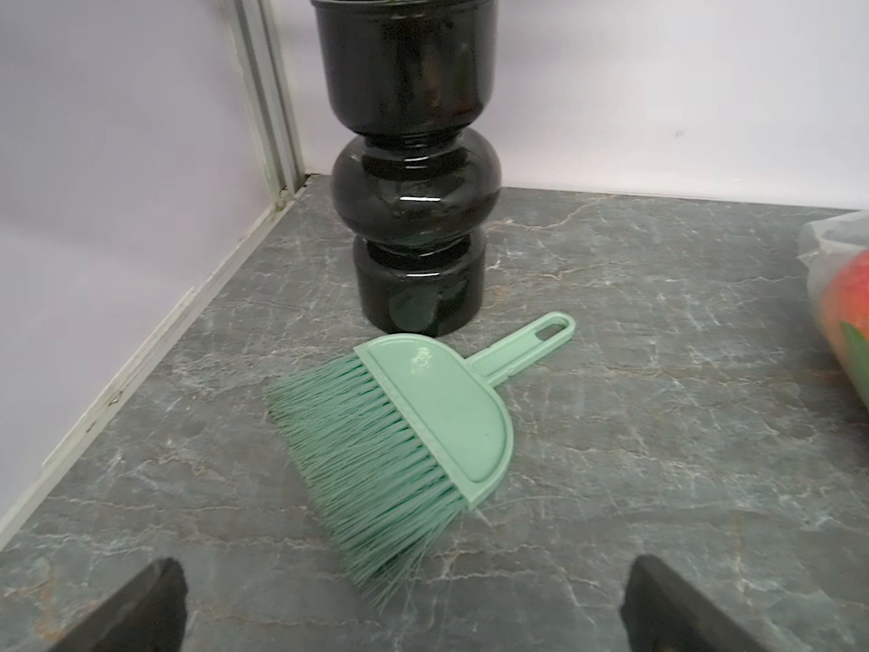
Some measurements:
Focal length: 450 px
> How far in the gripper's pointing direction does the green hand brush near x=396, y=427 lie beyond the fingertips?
About 14.2 cm.
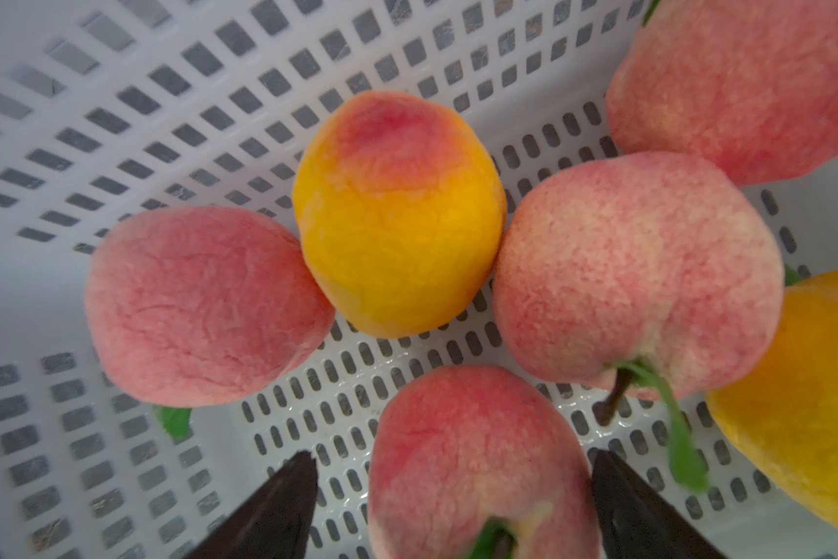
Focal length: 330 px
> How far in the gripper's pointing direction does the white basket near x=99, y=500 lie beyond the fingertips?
About 1.0 cm.
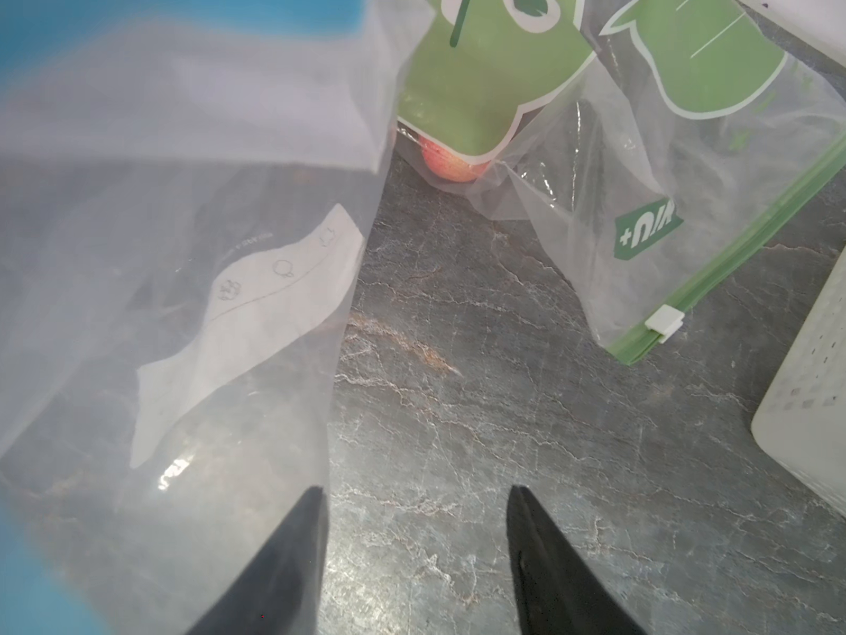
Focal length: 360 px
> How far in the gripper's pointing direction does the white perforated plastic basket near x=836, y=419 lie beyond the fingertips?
About 8.3 cm.
